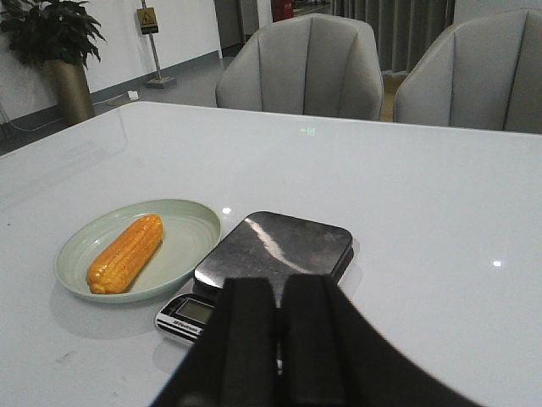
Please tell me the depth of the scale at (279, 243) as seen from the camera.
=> The depth is 0.462 m.
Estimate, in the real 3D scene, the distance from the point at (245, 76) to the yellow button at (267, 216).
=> I can't see the yellow button here.
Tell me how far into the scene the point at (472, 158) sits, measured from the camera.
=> The camera is 0.691 m from the point at (472, 158).
